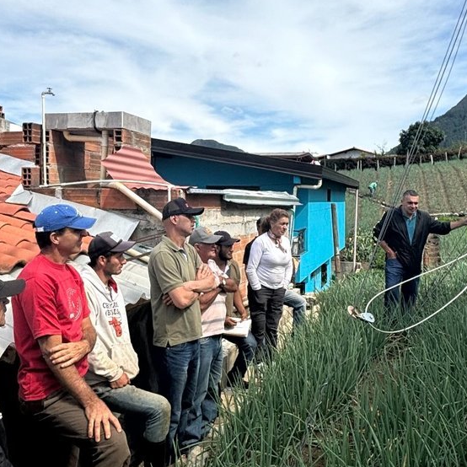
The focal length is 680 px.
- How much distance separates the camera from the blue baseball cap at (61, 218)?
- The blue baseball cap at (61, 218) sits 288 cm from the camera.
